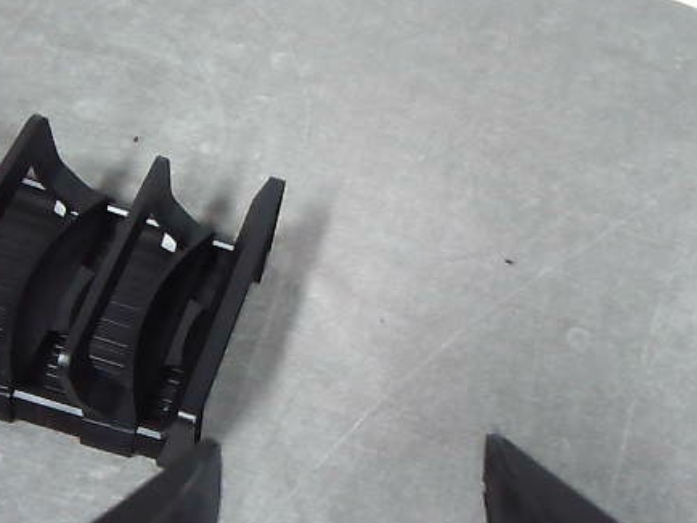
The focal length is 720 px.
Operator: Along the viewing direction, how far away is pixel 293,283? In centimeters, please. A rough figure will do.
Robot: 38cm.
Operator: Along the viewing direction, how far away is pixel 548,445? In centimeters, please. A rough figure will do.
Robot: 37cm.
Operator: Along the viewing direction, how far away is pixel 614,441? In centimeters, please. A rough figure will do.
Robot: 38cm.
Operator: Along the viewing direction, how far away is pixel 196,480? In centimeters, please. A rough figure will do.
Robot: 10cm.
